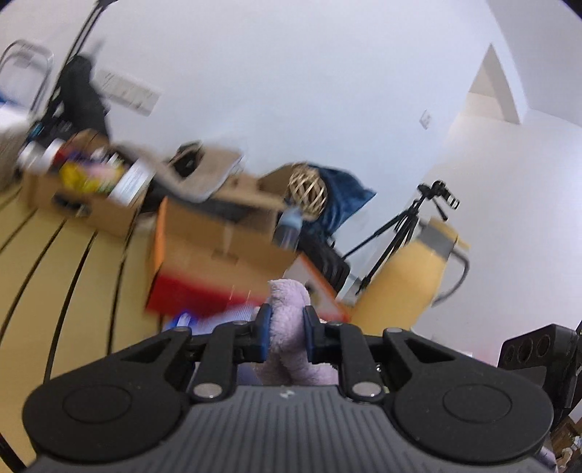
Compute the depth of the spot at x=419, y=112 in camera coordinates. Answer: The depth is 122.9 centimetres.
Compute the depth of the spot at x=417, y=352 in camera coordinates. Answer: The depth is 8.3 centimetres.
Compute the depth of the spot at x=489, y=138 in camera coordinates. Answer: The depth is 200.3 centimetres.
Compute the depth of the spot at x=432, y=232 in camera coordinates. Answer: The depth is 50.7 centimetres.
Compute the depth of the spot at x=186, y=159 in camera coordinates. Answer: The depth is 73.6 centimetres.
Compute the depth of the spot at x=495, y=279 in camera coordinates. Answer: The depth is 173.6 centimetres.
